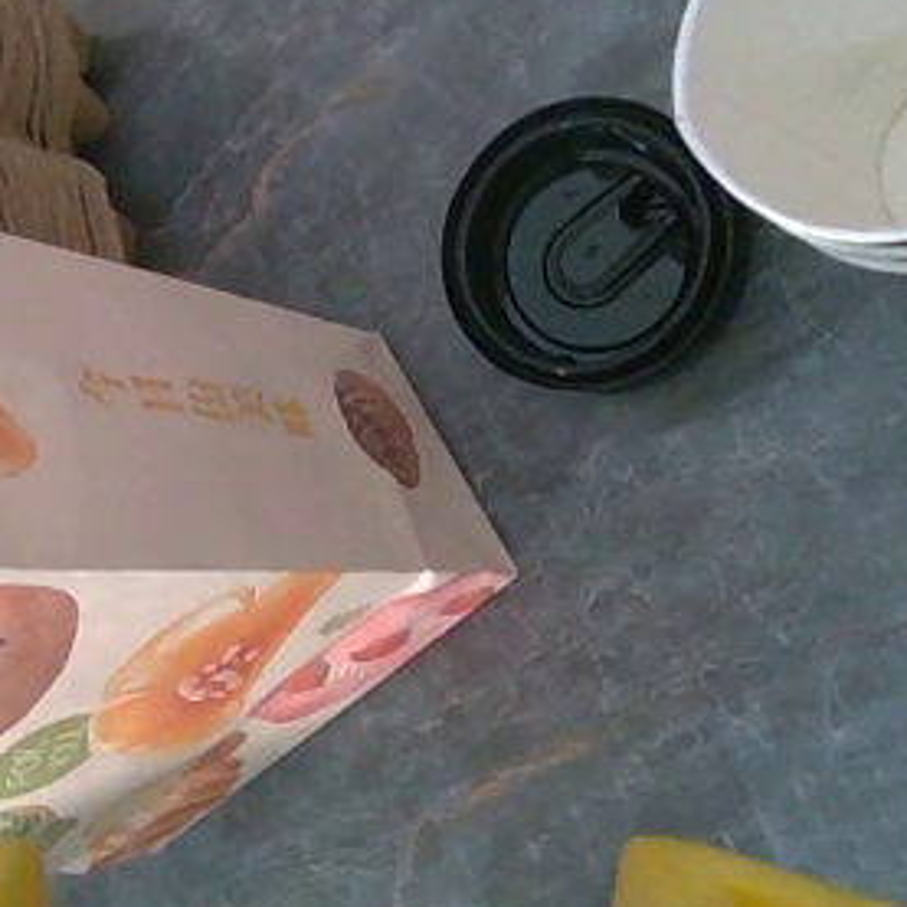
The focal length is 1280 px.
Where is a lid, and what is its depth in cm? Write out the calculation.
Position in the image: (594, 247)
Opposite edges: (497, 137), (678, 365)
Size in the image = √((678 - 497)² + (365 - 137)²) = 291 px
True size ≈ 9.2 cm
Distance from the camera = focal length × true size / size in the image = 1280 × 9.2 / 291 = 40.5 cm
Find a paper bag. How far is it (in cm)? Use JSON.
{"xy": [27, 541], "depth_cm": 28.4}
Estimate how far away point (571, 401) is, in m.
0.439
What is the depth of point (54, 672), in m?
0.317
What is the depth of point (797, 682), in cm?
38.1
